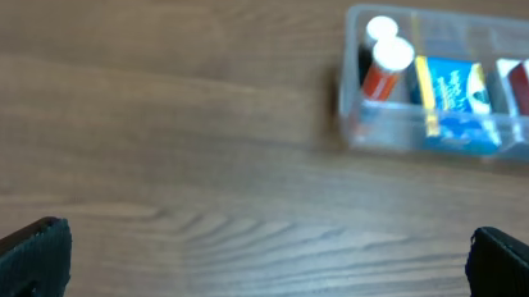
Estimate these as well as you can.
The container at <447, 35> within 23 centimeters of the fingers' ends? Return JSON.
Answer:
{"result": false}
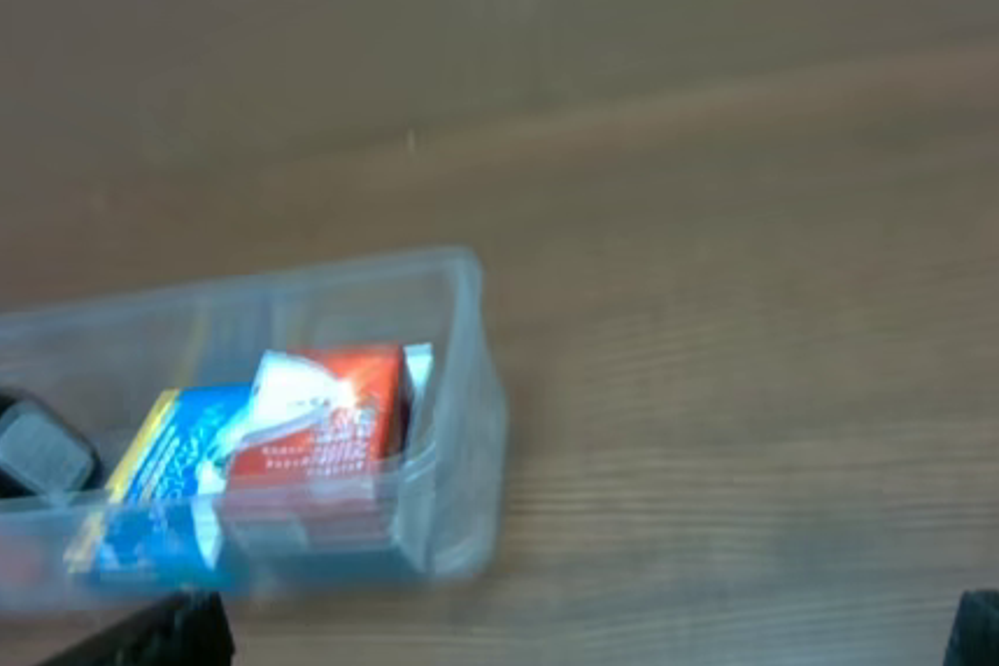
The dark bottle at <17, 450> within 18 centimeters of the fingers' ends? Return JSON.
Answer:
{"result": false}
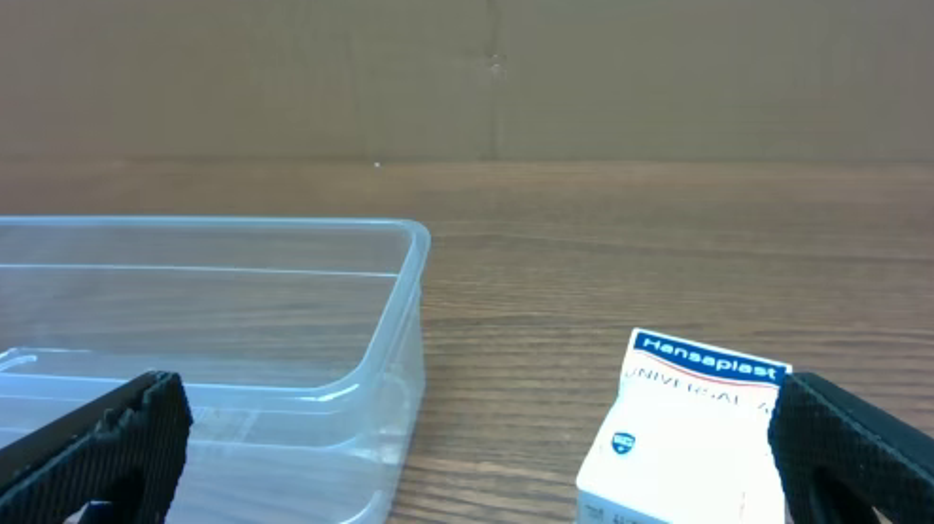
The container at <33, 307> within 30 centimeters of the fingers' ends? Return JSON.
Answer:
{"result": false}
